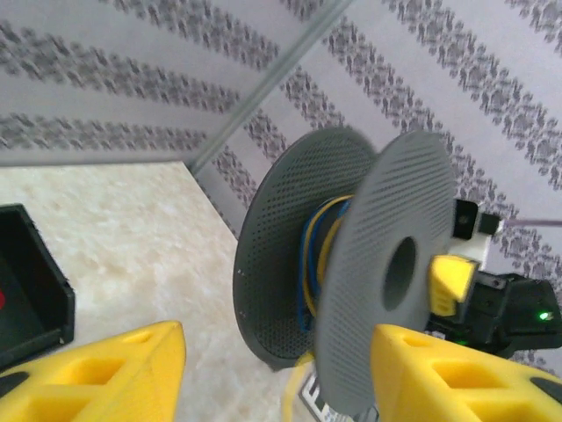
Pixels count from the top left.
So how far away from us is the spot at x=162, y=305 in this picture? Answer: 58.6 cm
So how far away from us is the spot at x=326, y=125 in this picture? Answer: 77.4 cm
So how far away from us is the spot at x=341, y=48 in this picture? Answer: 73.1 cm
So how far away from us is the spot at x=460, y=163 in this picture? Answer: 66.7 cm
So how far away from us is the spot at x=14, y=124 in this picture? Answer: 49.2 cm
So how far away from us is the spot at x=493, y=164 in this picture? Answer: 64.3 cm
